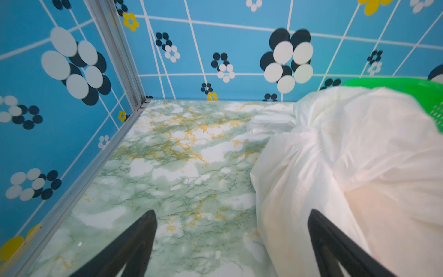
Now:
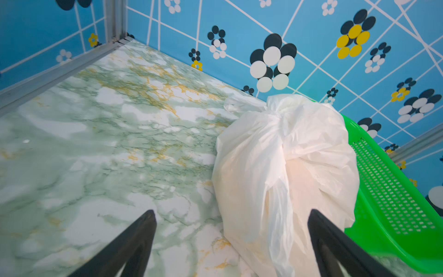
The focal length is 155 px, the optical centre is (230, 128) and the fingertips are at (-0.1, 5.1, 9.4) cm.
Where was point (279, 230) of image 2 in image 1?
out of view
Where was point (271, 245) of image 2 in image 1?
out of view
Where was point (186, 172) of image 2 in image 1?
[228, 226]
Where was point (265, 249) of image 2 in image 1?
out of view
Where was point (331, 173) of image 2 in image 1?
[427, 190]
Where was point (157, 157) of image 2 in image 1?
[194, 218]
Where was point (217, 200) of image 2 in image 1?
[271, 259]
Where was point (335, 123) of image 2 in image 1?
[406, 114]
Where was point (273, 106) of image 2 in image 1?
[302, 118]
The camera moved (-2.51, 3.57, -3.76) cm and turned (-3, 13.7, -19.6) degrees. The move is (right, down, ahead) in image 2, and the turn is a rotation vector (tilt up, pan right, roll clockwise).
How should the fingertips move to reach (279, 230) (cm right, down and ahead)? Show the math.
Same point in image 1: out of view, so can't triangulate
Depth by eye ≈ 13.6 cm
Right of the camera ≈ 4.2 cm
Down from the camera ≈ 8.4 cm
From the fingertips = (right, down, depth) - fingertips = (4.2, 8.4, 13.6) - (-0.1, 5.1, 9.4) = (4.3, 3.3, 4.2) cm
Between the fingers? no
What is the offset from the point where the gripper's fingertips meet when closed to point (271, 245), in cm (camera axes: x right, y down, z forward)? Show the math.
Same point in image 1: out of view, so can't triangulate
Depth by eye ≈ 13.4 cm
Right of the camera ≈ 3.5 cm
Down from the camera ≈ 9.5 cm
From the fingertips = (right, down, depth) - fingertips = (3.5, 9.5, 13.4) - (-0.1, 5.1, 9.4) = (3.6, 4.4, 4.0) cm
Between the fingers? no
